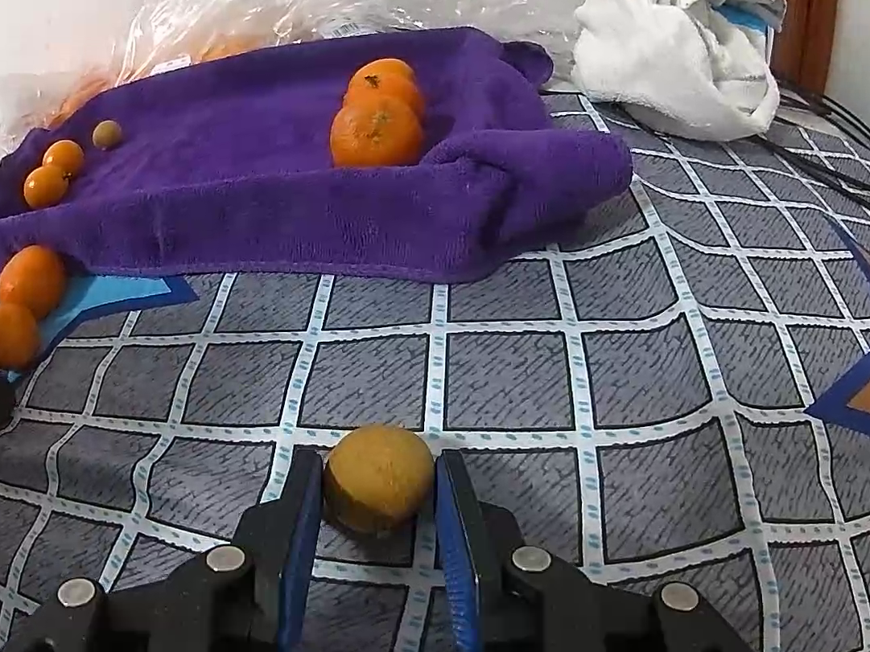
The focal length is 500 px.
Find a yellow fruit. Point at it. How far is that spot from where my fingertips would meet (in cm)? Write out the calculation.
Where the fingertips would meet: pixel (381, 477), depth ≈ 12.9 cm
Yellow fruit: pixel (381, 489), depth ≈ 10.8 cm
Forward = object depth - fingertip depth = 10.8 - 12.9 = -2.1 cm
Right of the fingertips ≈ 0.0 cm
Down from the fingertips ≈ -0.3 cm
Straight-line distance = √(forward² + right² + down²) = √((-2.1)² + 0.0² + (-0.3)²) = 2.1 cm
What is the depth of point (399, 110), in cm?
19.7
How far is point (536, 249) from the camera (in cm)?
18.1
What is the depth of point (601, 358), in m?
0.14
